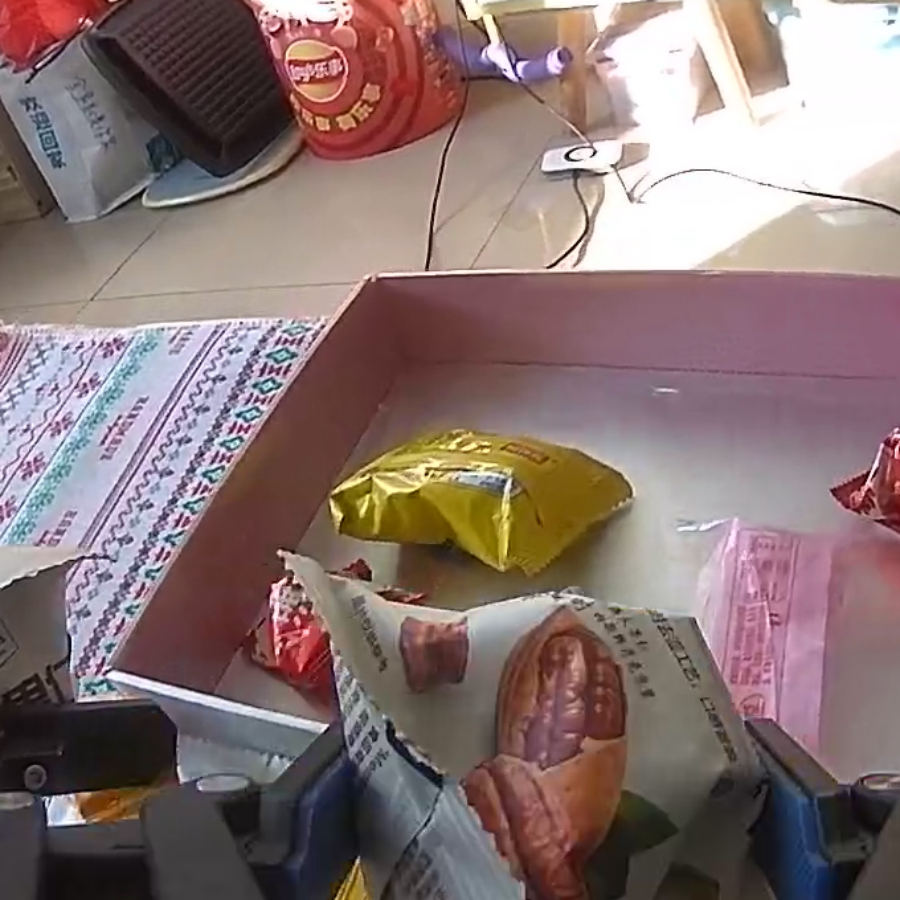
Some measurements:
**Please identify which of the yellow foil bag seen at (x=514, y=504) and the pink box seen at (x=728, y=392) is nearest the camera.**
That would be the yellow foil bag.

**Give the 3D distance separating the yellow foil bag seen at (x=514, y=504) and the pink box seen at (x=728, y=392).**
Around 11.1cm, point to point.

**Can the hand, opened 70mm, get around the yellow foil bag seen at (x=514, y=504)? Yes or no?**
Yes.

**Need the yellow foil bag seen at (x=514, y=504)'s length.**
I'd put the yellow foil bag seen at (x=514, y=504) at 7.8cm.

